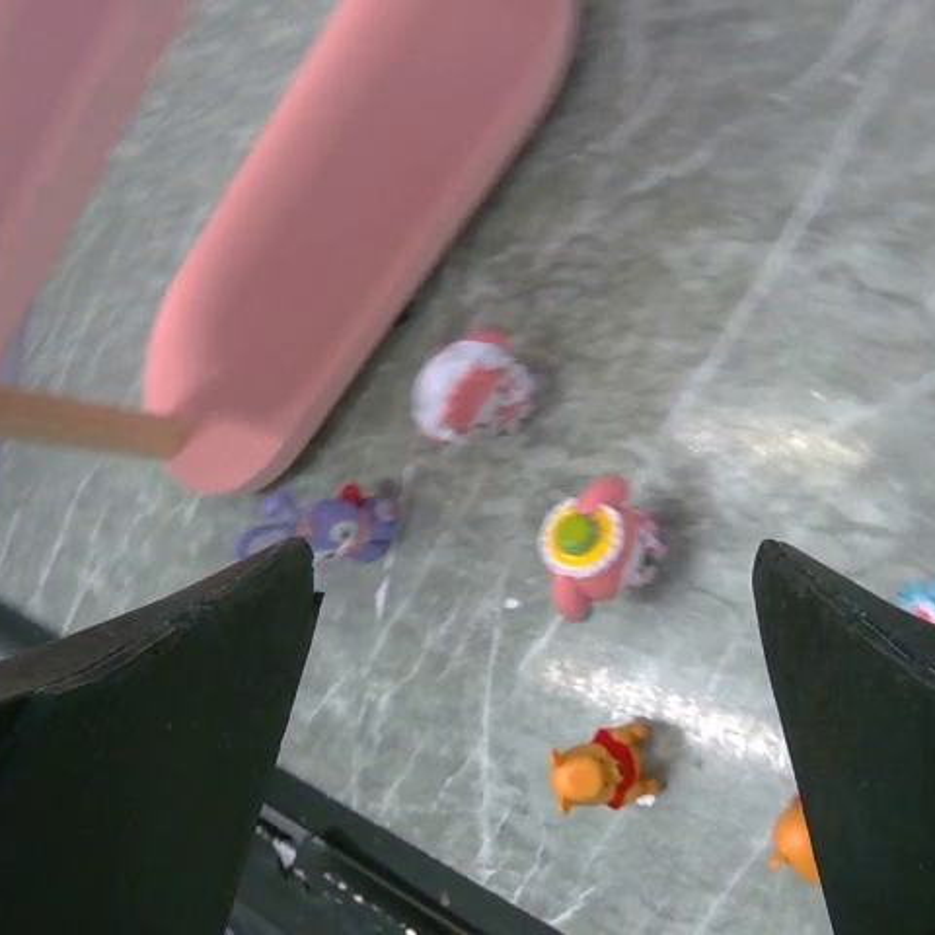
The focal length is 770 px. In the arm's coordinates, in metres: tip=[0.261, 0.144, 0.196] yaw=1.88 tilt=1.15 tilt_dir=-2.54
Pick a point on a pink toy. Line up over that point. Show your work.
Pink toy: pixel (598, 546)
Spot straight below the gripper: (809, 584)
Offset right in the image ≈ -0.062 m
Offset up in the image ≈ 0.015 m
Image right, in the arm's axes = (cos(yaw), sin(yaw)) = (cos(1.88), sin(1.88)) = (-0.304, 0.953)
Image up, in the arm's axes = (-sin(yaw), cos(yaw)) = (-0.953, -0.304)
Move = offset right · image right + offset up · image up = -0.062 · (-0.304, 0.953) + 0.015 · (-0.953, -0.304) = (0.005, -0.064) m
New position = tip + move = (0.261, 0.144) + (0.005, -0.064) = (0.266, 0.080) m
Length of the move = √(0.005² + (-0.064)²) = 0.064 m
Lined up to begin with (within 0.02 m)? 0.064 ≥ 0.02, so no
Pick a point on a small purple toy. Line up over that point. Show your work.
Small purple toy: pixel (347, 526)
Spot straight below the gripper: (809, 584)
Offset right in the image ≈ -0.217 m
Offset up in the image ≈ 0.031 m
Image right, in the arm's axes = (cos(yaw), sin(yaw)) = (cos(1.88), sin(1.88)) = (-0.304, 0.953)
Image up, in the arm's axes = (-sin(yaw), cos(yaw)) = (-0.953, -0.304)
Move = offset right · image right + offset up · image up = -0.217 · (-0.304, 0.953) + 0.031 · (-0.953, -0.304) = (0.036, -0.216) m
New position = tip + move = (0.261, 0.144) + (0.036, -0.216) = (0.297, -0.072) m
Length of the move = √(0.036² + (-0.216)²) = 0.219 m
Lined up to begin with (within 0.02 m)? 0.219 ≥ 0.02, so no
